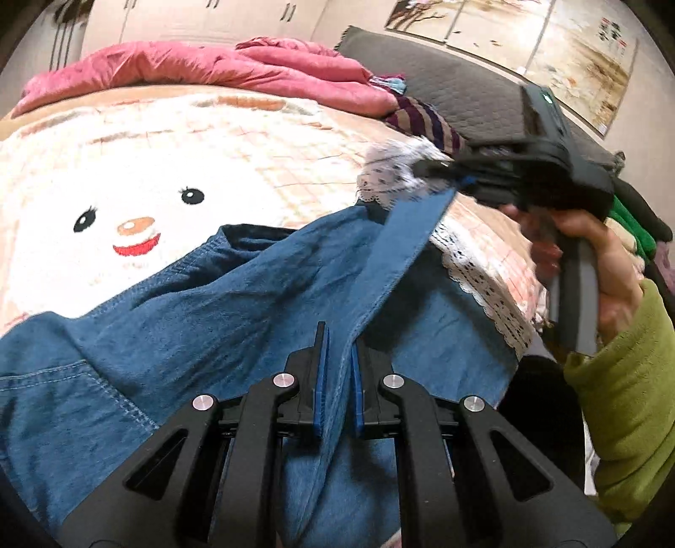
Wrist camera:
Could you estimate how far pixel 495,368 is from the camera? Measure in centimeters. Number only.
19.2

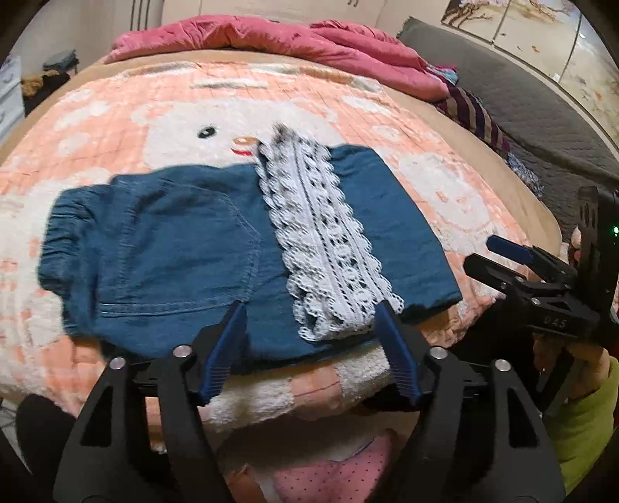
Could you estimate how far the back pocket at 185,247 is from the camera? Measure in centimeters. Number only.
15.0

